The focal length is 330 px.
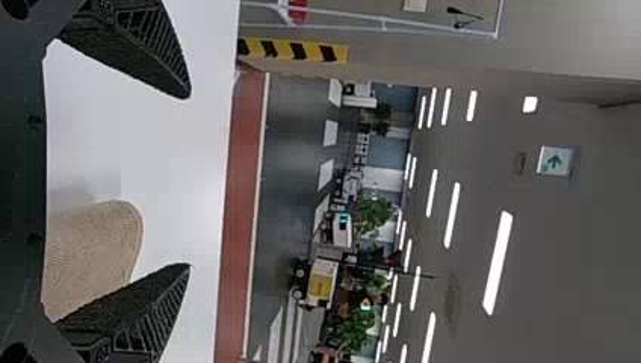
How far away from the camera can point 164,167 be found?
397 mm

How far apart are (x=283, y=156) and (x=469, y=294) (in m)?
3.402

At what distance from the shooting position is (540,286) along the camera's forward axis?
297.1cm

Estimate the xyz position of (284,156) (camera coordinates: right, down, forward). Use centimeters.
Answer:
(-44.9, -29.8, 413.7)

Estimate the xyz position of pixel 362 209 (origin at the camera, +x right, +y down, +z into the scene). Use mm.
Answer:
(1197, 847, 9493)

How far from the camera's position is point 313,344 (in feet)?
26.614

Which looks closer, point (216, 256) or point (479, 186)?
point (216, 256)

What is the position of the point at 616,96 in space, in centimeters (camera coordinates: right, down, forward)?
(189.8, -54.1, 208.4)

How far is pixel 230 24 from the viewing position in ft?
1.640

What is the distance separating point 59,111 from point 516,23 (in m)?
2.149

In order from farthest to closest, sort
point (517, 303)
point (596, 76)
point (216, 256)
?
point (517, 303) > point (596, 76) > point (216, 256)

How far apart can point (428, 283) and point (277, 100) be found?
19.332ft

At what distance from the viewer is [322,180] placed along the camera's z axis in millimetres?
7148

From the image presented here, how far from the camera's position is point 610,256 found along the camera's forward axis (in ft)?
7.221

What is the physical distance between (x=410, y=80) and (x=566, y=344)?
235.8 cm

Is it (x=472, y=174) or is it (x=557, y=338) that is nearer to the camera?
(x=557, y=338)

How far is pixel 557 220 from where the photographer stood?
2857mm

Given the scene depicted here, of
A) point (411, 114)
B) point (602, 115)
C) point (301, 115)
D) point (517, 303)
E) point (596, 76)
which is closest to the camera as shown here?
point (596, 76)

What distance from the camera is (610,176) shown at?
229.8cm

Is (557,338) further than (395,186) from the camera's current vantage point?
No

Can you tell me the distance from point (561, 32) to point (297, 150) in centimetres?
336.6

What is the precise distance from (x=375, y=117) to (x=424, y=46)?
11.851 metres

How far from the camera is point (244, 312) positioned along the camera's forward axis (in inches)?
131.85
